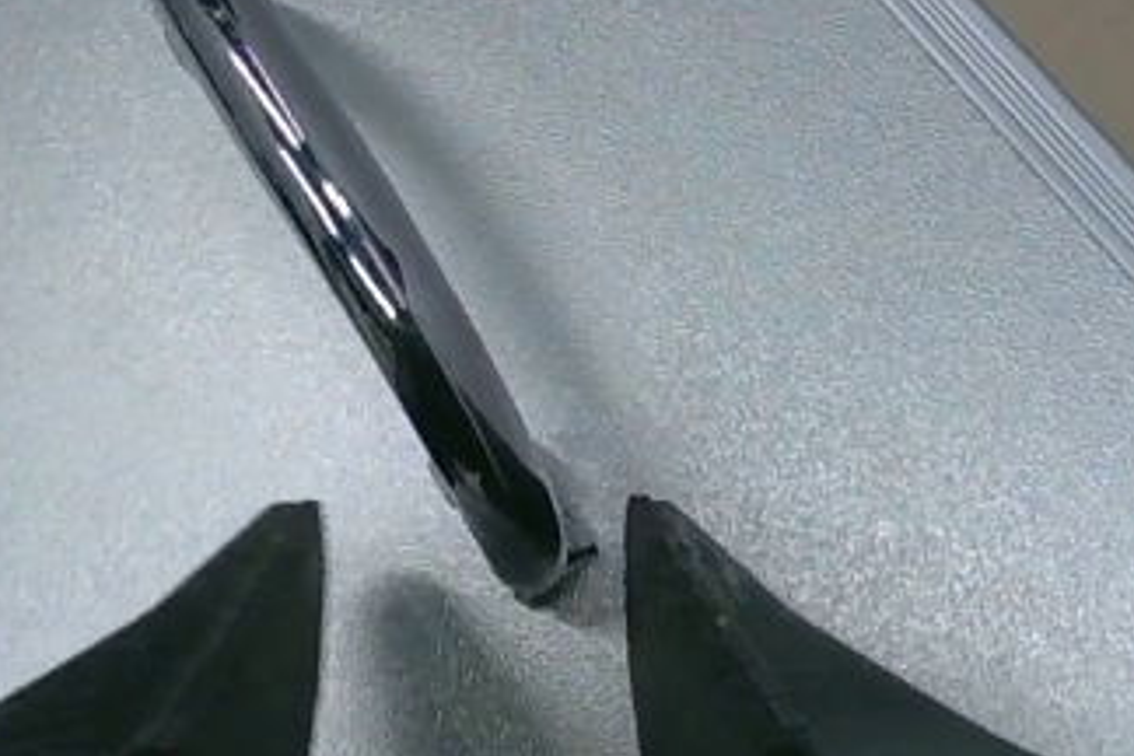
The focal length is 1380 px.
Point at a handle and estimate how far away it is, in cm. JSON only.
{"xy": [306, 152], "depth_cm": 13.6}
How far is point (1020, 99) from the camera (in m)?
0.155
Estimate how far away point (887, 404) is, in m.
0.151
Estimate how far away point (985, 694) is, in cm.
14.1
